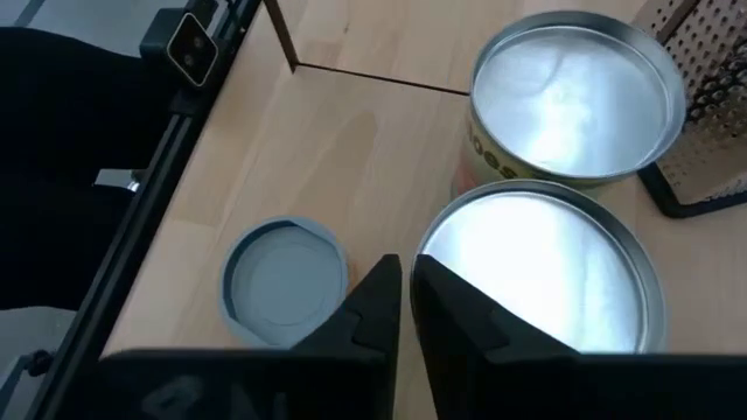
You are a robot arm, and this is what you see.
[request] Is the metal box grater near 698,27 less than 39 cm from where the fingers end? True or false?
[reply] true
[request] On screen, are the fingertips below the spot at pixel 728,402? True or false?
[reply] false
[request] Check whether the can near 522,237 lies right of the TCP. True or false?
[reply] true
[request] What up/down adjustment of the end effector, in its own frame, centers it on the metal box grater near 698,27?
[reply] up 7.6 cm
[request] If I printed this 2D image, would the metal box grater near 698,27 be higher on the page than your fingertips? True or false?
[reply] true
